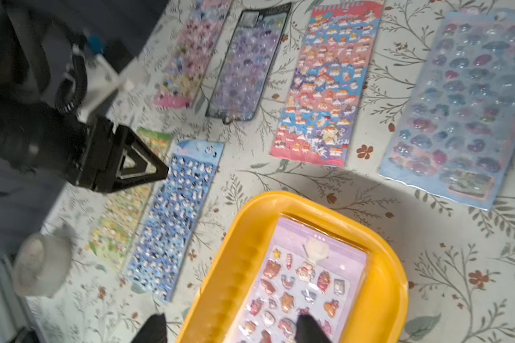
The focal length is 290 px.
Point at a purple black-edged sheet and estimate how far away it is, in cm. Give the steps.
Pixel: (249, 63)
Edges: (227, 122), (266, 8)
Size in the image = sqrt((266 - 227)^2 + (122 - 8)^2) = 120 px
Actual size ≈ 19.1 cm
Distance = focal length * actual size / size in the image = 290 * 19.1 / 120 = 46.2 cm
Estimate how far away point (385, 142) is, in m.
0.32
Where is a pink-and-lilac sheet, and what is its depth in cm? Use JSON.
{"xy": [298, 297], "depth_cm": 29.0}
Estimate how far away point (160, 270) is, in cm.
41.6
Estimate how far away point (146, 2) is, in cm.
67.9
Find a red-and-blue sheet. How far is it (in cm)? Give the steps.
Pixel: (325, 80)
Edges: (306, 162), (349, 1)
Size in the image = sqrt((349 - 306)^2 + (162 - 1)^2) = 167 px
Actual size ≈ 21.9 cm
Distance = focal length * actual size / size in the image = 290 * 21.9 / 167 = 38.0 cm
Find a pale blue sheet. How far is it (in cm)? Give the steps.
Pixel: (469, 103)
Edges: (433, 194), (508, 9)
Size in the image = sqrt((508 - 433)^2 + (194 - 9)^2) = 200 px
Actual size ≈ 19.5 cm
Distance = focal length * actual size / size in the image = 290 * 19.5 / 200 = 28.3 cm
